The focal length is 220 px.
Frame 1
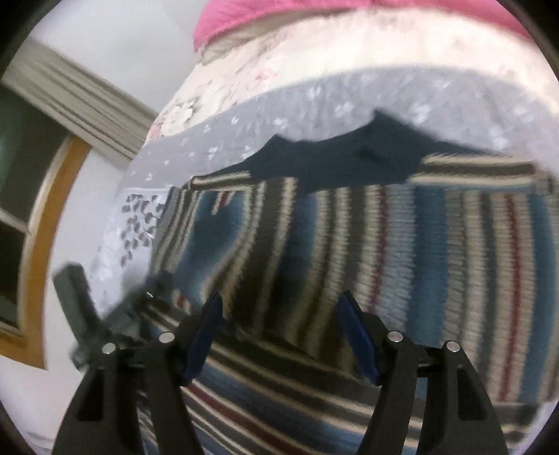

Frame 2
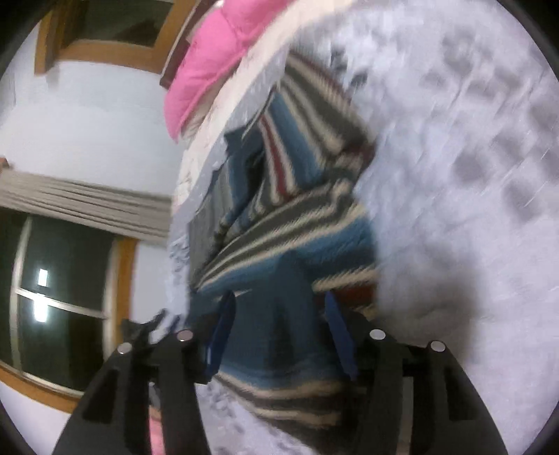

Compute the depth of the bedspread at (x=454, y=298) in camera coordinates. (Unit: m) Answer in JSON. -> {"answer_m": 0.074}
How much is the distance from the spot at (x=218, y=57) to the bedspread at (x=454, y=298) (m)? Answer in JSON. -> {"answer_m": 0.942}
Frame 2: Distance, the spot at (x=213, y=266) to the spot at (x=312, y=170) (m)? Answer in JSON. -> {"answer_m": 0.268}
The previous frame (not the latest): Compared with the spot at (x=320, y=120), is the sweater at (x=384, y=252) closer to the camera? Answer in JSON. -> {"answer": true}
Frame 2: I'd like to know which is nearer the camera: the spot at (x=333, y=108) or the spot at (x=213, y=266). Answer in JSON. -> {"answer": "spot at (x=333, y=108)"}
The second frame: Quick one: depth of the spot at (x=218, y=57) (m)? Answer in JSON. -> {"answer_m": 0.587}
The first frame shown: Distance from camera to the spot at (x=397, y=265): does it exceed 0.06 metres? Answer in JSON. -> {"answer": true}
